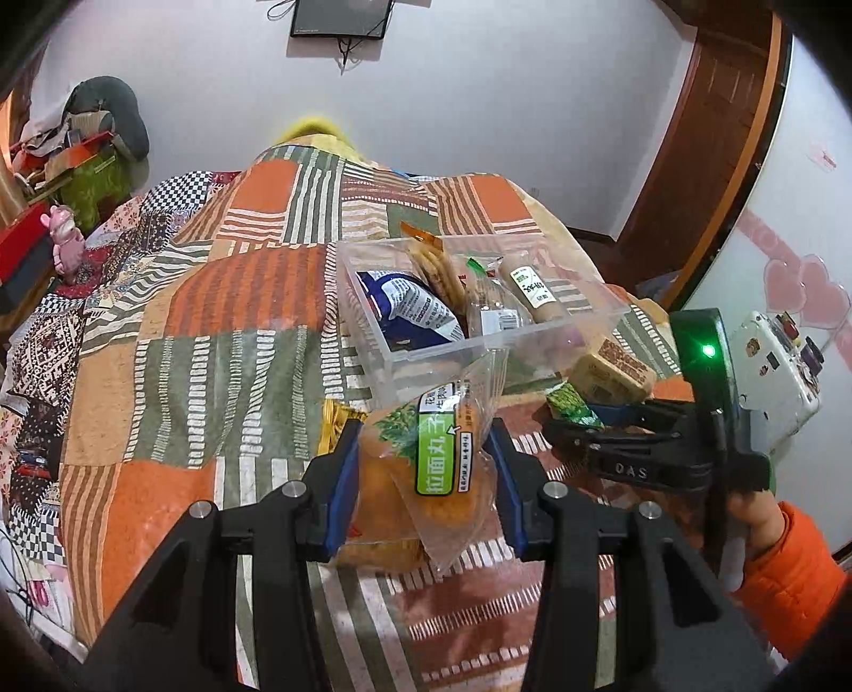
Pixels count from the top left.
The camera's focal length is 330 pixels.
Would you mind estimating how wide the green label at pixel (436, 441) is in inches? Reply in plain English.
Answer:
Approximately 0.5 inches.
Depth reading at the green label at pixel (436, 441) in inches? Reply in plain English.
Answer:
The depth is 4.0 inches.
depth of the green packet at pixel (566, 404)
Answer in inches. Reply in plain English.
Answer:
The depth is 9.4 inches.
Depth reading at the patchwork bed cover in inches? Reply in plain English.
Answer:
Around 8.8 inches.
